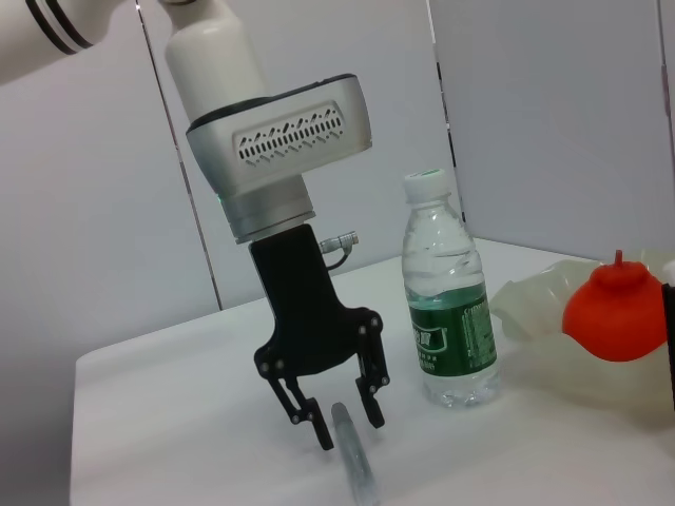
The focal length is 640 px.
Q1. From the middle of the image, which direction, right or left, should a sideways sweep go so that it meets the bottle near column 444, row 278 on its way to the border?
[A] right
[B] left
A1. [A] right

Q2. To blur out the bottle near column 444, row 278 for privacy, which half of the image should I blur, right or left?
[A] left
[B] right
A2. [B] right

